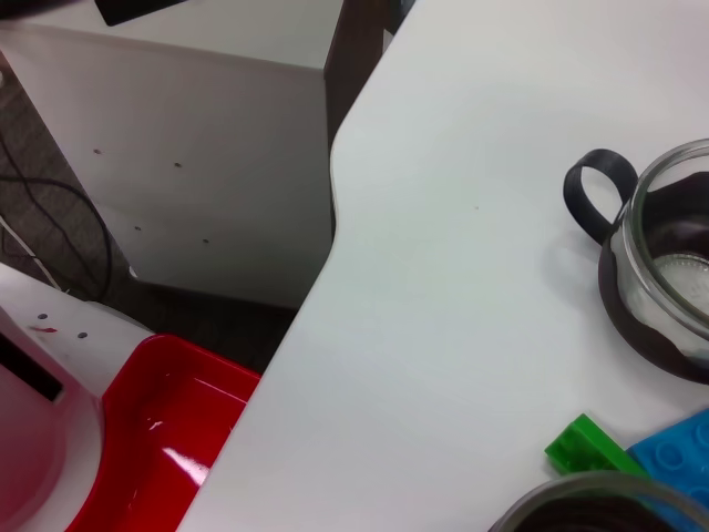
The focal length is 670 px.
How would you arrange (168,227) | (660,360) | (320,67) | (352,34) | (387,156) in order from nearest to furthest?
(660,360) < (387,156) < (320,67) < (352,34) < (168,227)

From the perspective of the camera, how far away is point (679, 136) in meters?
0.283

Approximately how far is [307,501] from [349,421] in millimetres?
29

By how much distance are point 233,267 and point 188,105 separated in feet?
1.057

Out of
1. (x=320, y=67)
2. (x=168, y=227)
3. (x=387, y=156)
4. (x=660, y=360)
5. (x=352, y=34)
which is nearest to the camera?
(x=660, y=360)

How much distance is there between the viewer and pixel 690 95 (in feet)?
0.964

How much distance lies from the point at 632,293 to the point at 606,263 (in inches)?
0.61

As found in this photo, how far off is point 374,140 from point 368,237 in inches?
1.91

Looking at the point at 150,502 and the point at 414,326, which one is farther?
the point at 150,502

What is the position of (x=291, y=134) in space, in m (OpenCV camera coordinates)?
(-0.067, -0.132, 0.653)

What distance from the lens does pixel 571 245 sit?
0.850 ft

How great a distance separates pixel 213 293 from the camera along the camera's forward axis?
40.14 inches

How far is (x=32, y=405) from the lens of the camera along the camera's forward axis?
23.61 inches

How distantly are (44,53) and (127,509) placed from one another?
1.600ft

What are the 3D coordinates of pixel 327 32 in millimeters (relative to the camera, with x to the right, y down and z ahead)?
(-30, -210, 595)

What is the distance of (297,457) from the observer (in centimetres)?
22.3

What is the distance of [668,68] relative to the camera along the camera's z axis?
0.302 meters

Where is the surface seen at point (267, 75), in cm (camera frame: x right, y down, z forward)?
(-8.2, -17.1, 59.1)

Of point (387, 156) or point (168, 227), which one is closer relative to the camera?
point (387, 156)

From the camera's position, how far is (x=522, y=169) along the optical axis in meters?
0.277

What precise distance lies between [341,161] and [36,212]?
3.384ft

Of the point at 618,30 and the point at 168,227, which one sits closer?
the point at 618,30

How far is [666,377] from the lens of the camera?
23.3 centimetres
